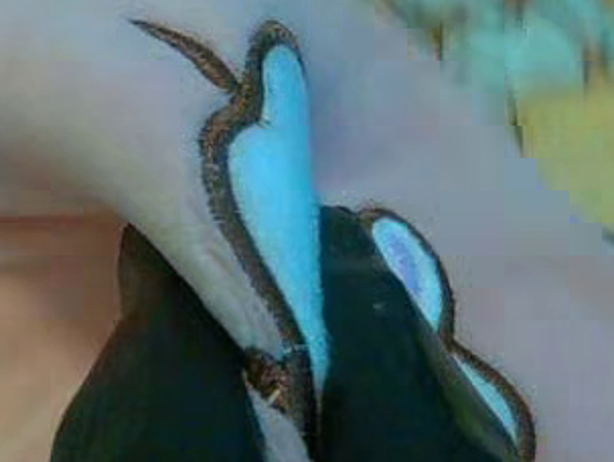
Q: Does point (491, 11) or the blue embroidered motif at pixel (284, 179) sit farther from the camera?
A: point (491, 11)
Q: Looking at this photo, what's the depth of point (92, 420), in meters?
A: 0.06 m
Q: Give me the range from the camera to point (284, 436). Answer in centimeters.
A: 6 cm
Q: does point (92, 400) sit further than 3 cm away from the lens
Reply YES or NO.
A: YES
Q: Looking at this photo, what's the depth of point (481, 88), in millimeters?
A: 573 mm
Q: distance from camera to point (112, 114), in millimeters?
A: 77 mm
